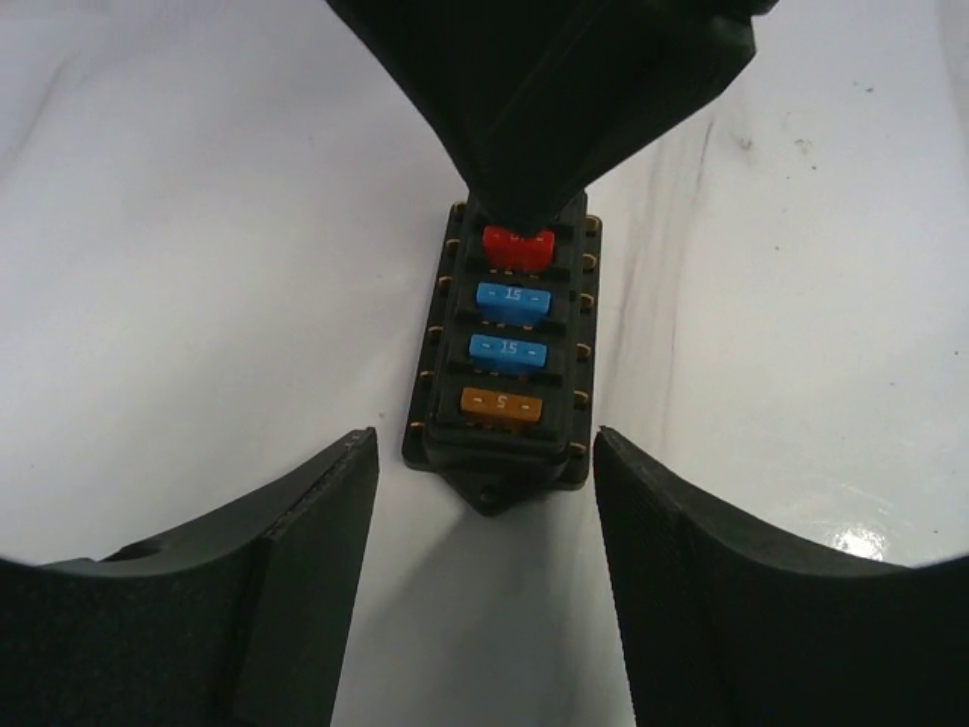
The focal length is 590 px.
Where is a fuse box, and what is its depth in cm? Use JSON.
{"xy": [507, 349], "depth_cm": 14.7}
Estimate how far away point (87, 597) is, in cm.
4.4
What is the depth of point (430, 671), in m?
0.148
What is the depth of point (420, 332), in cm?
19.1
